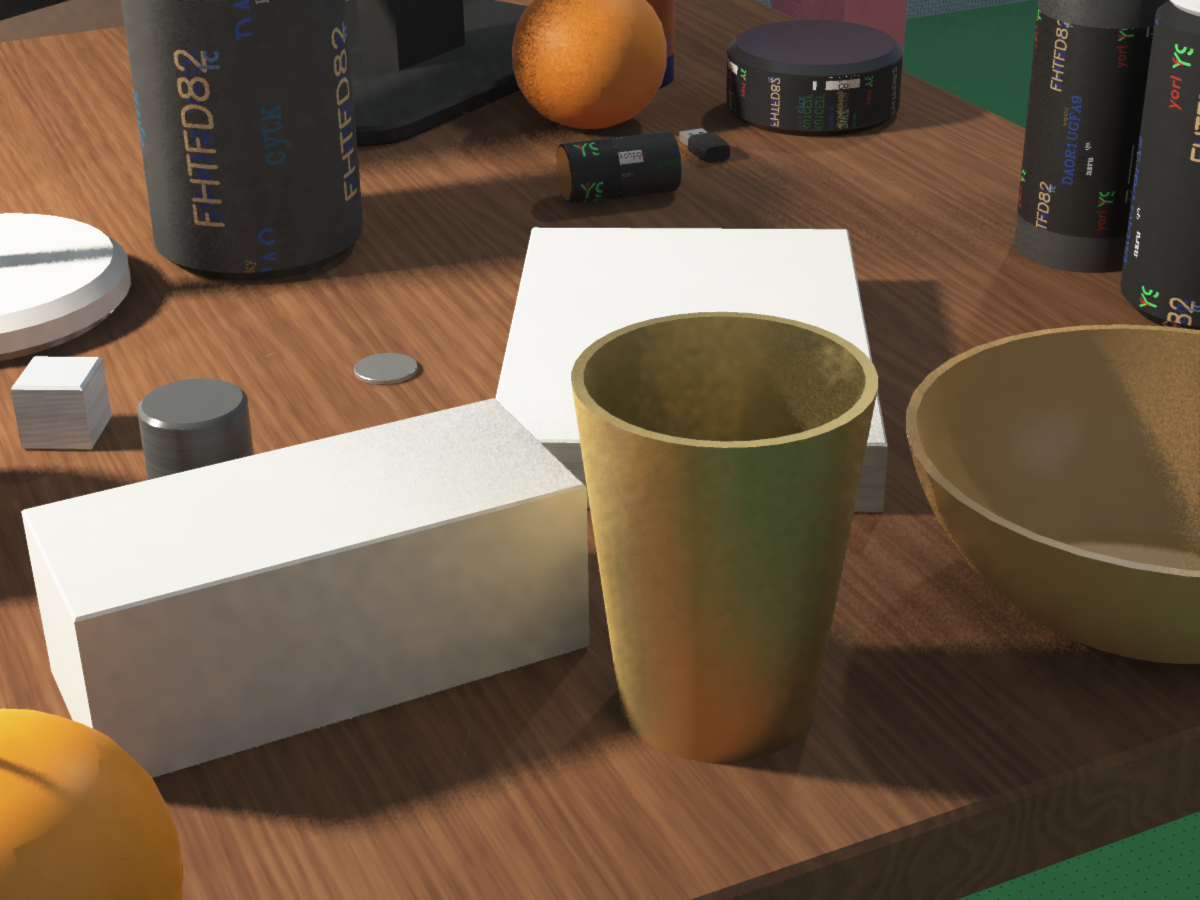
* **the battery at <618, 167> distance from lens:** 80 cm
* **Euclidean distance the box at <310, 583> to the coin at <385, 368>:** 21 cm
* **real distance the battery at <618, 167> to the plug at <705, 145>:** 7 cm
